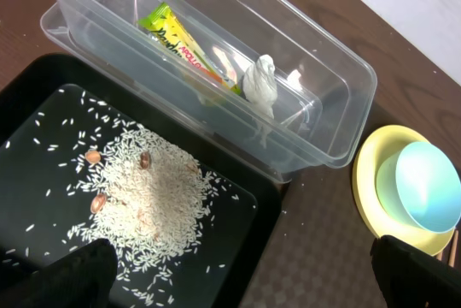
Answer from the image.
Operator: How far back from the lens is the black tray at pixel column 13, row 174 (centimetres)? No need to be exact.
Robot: 25 cm
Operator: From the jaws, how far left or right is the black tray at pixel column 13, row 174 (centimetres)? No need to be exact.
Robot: Left 21 cm
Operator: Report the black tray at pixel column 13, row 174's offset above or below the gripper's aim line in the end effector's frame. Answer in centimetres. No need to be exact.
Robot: Down 5 cm
